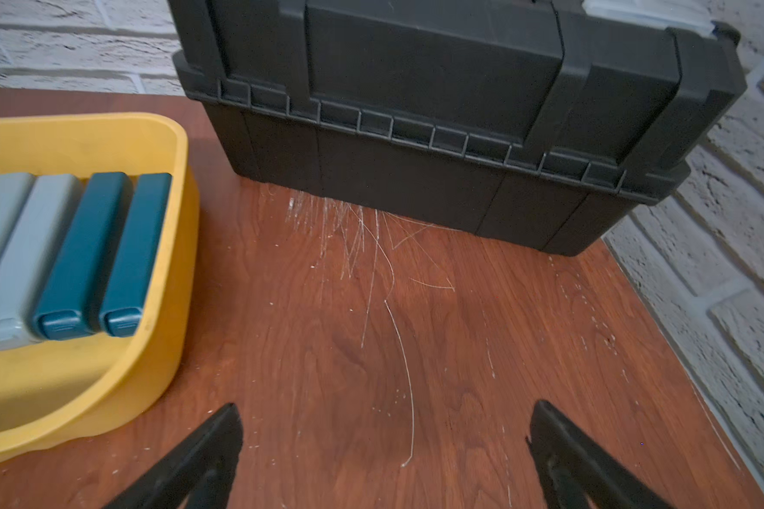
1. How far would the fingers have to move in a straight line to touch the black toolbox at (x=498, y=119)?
Approximately 20.0 centimeters
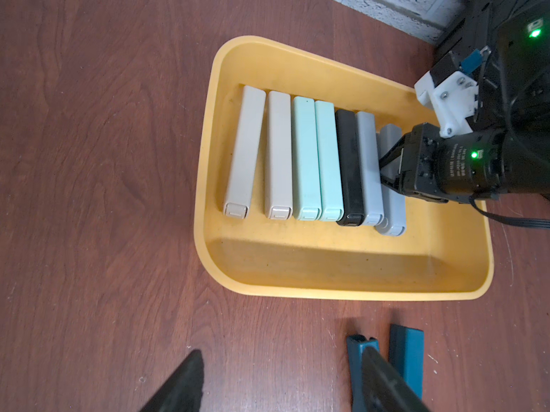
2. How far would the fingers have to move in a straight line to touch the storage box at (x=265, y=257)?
Approximately 18.3 centimeters
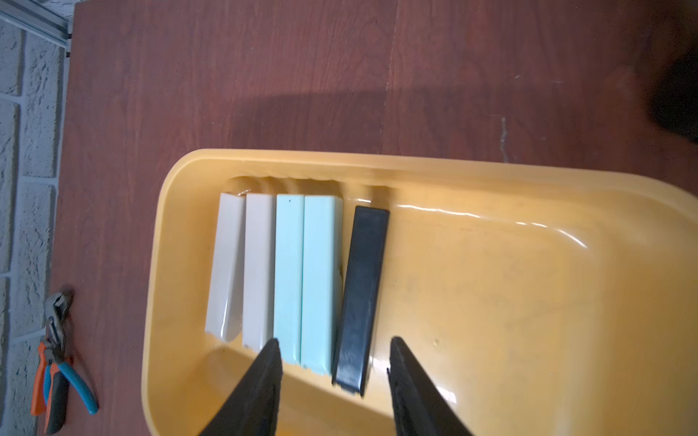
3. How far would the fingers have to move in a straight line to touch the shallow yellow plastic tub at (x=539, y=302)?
Approximately 17.2 centimeters
